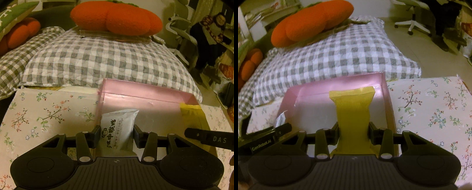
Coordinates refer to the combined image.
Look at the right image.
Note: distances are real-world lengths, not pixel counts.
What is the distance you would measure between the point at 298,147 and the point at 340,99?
90 millimetres

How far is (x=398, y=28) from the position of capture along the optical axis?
1249 millimetres

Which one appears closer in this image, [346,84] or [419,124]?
[419,124]

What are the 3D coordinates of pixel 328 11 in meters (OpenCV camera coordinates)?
(-0.080, -0.278, 0.253)

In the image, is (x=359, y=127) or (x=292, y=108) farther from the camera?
(x=292, y=108)

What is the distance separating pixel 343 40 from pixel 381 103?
215mm

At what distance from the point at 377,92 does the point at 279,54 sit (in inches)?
17.77

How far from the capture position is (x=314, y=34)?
29.4cm

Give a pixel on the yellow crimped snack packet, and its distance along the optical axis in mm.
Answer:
[353,117], 130 mm

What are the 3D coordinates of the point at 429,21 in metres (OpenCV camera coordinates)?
(1.200, -1.248, 1.083)

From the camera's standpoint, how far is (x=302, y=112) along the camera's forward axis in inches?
9.89

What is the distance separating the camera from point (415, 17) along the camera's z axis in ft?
3.47

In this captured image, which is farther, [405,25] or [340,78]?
[405,25]

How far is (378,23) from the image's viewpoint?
46.8 centimetres

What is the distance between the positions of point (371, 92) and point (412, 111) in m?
0.12

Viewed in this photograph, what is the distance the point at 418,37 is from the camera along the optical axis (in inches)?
40.15

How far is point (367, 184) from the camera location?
0.04 meters

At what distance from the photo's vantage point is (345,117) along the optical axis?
13.0 centimetres
